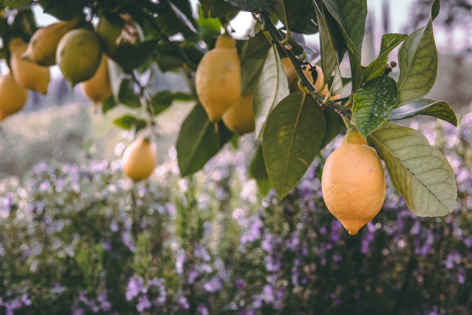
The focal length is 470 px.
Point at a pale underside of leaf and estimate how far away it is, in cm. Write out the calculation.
Location: (416, 170)
Endpoints: (383, 124), (448, 212)
Apparent size = √((448 − 383)² + (212 − 124)²) = 109 px
True size ≈ 9.1 cm
Distance = focal length × true size ÷ apparent size = 470 × 9.1 ÷ 109 = 39.2 cm
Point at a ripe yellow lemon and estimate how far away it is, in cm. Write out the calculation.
Location: (353, 182)
Endpoints: (352, 128), (353, 234)
Apparent size = √((353 − 352)² + (234 − 128)²) = 106 px
True size ≈ 9.4 cm
Distance = focal length × true size ÷ apparent size = 470 × 9.4 ÷ 106 = 41.7 cm
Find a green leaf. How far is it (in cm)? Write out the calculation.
Location: (291, 140)
Endpoints: (277, 195), (304, 94)
Apparent size = √((304 − 277)² + (195 − 94)²) = 105 px
True size ≈ 10.9 cm
Distance = focal length × true size ÷ apparent size = 470 × 10.9 ÷ 105 = 48.8 cm
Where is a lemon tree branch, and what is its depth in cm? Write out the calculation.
Location: (298, 68)
Endpoints: (260, 13), (340, 115)
Apparent size = √((340 − 260)² + (115 − 13)²) = 130 px
True size ≈ 12.8 cm
Distance = focal length × true size ÷ apparent size = 470 × 12.8 ÷ 130 = 46.3 cm
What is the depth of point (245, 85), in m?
0.627
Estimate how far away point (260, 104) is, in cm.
53.2
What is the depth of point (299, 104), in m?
0.474
